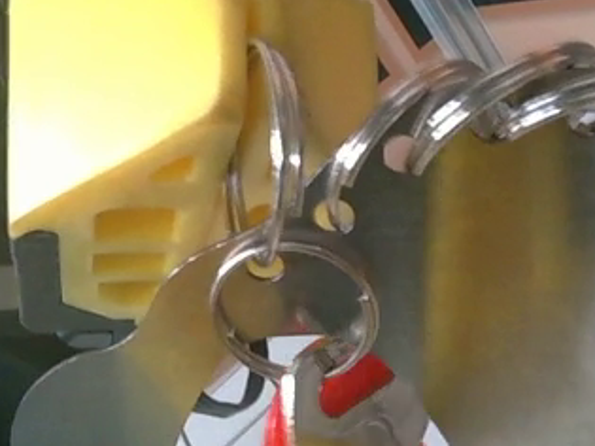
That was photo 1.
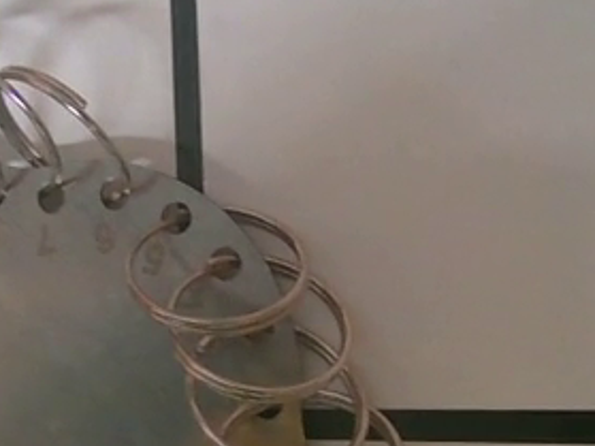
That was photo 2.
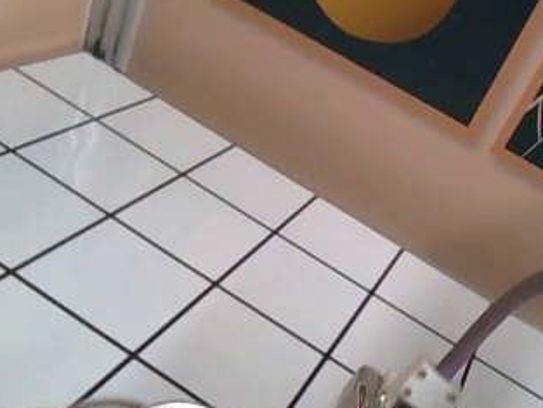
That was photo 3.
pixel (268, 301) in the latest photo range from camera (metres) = 0.533
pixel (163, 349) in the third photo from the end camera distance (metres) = 0.118
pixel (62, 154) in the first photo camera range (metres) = 0.087
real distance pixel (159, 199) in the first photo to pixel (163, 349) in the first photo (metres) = 0.038
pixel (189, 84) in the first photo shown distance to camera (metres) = 0.079
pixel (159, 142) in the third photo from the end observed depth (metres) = 0.081
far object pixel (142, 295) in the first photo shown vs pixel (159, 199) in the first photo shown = pixel (142, 295) in the first photo shown
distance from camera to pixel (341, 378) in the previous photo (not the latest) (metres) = 0.107
